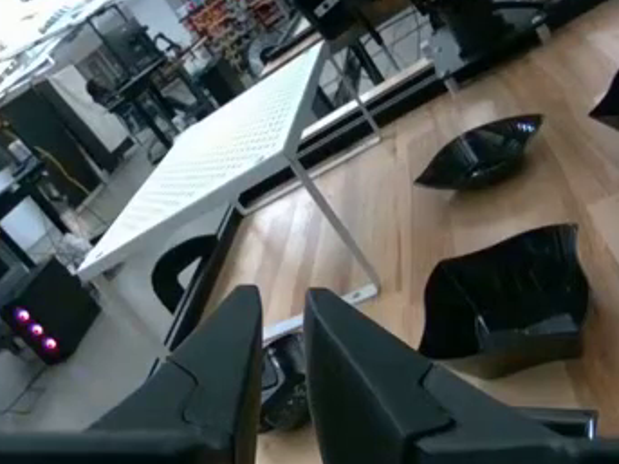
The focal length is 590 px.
How much jaw opening does the larger rounded glossy black dish at (508, 293) require, in cm? Answer: 8.8
camera to the larger rounded glossy black dish at (508, 293) distance pls
(in cm) Answer: 34.6
